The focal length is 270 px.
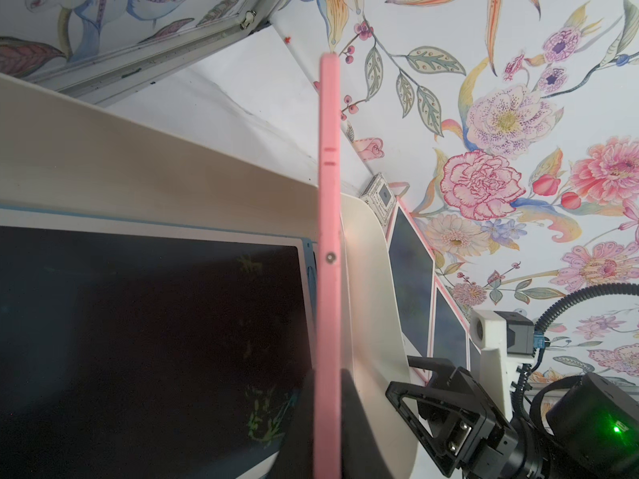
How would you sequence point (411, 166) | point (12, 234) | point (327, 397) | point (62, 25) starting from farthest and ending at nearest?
1. point (411, 166)
2. point (62, 25)
3. point (12, 234)
4. point (327, 397)

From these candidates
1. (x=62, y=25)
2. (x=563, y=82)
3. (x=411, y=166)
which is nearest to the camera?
(x=62, y=25)

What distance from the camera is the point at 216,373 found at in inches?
8.05

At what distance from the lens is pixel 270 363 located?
238 millimetres

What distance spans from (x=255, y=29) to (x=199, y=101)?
0.237 m

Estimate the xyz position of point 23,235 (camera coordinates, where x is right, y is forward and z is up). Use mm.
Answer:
(-156, 148, 2)

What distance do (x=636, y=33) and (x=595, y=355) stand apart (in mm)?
727

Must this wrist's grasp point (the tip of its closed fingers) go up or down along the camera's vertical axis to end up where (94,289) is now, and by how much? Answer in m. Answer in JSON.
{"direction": "up", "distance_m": 0.021}

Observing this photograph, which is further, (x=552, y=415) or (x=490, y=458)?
(x=552, y=415)

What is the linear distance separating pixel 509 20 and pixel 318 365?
0.480m

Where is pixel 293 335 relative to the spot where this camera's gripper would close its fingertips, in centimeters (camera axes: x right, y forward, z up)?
(-2.8, 16.6, -3.8)

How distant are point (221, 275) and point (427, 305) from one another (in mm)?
444

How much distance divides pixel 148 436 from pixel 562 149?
60.2cm

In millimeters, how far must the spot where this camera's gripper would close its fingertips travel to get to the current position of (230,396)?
146

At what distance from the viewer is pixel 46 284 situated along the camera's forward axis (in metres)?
0.151

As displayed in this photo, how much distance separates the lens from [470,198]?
51.9cm

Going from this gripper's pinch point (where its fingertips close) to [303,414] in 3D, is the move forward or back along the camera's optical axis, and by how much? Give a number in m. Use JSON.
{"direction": "back", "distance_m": 0.024}

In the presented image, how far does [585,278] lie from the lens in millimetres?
546

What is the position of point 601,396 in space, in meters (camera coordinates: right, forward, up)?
(0.231, 0.213, -0.121)

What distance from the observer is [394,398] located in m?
0.247

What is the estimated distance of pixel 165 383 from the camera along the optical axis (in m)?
0.180

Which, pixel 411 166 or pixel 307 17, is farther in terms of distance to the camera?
pixel 411 166

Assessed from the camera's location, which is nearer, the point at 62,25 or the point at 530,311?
the point at 62,25

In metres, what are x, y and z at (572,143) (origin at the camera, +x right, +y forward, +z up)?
(0.396, 0.402, 0.141)

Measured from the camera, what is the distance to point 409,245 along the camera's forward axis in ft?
1.810

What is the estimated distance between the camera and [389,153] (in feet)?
1.696

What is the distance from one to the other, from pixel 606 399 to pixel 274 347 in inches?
10.87
